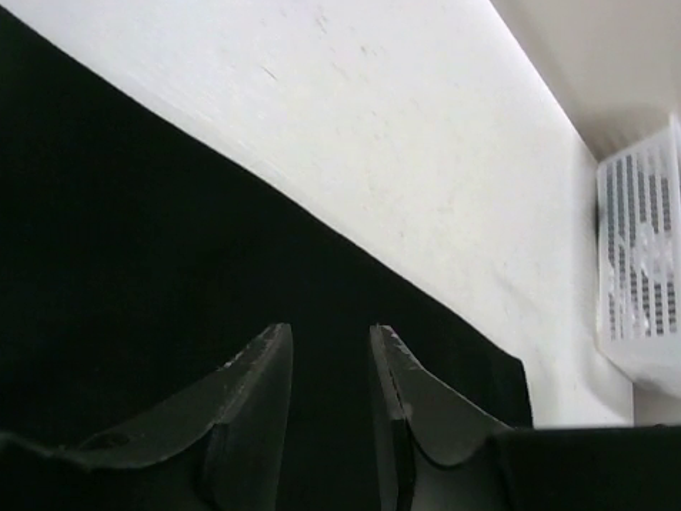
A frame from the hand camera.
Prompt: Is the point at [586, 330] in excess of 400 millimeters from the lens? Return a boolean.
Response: true

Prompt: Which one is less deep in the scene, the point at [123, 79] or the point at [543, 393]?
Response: point at [123, 79]

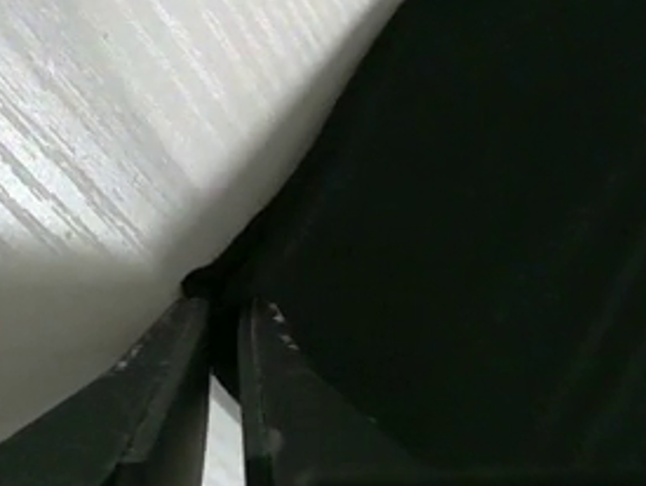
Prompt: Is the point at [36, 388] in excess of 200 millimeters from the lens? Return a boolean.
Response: false

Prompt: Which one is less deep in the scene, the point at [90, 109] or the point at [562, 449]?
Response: point at [90, 109]

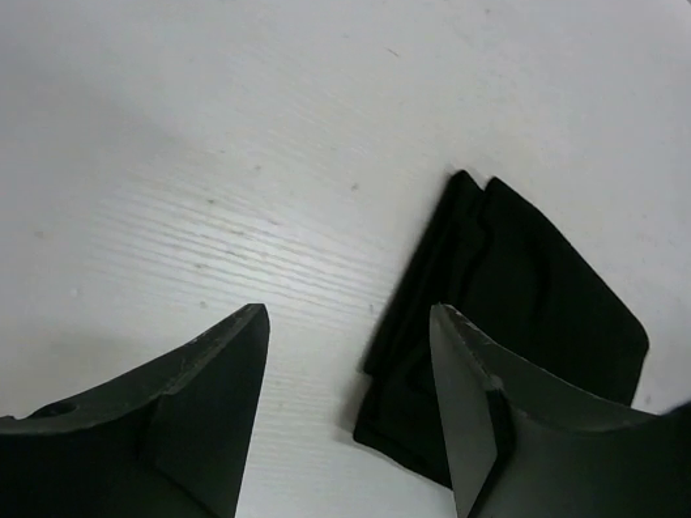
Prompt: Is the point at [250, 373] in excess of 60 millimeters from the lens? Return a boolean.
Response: true

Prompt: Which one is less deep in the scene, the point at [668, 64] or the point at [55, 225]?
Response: point at [55, 225]

